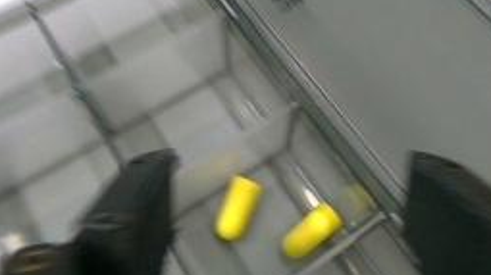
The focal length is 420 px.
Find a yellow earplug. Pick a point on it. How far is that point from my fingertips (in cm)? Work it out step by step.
Where the fingertips would meet: at (280, 172), depth ≈ 11.2 cm
Yellow earplug: at (243, 191), depth ≈ 16.5 cm
Ahead = object depth - fingertip depth = 16.5 - 11.2 = 5.3 cm
Right of the fingertips ≈ -1.0 cm
Down from the fingertips ≈ 1.1 cm
Distance = √(ahead² + right² + down²) = √(5.3² + (-1.0)² + 1.1²) = 5.5 cm
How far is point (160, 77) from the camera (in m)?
0.17
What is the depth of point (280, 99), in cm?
19.2
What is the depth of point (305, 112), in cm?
15.2
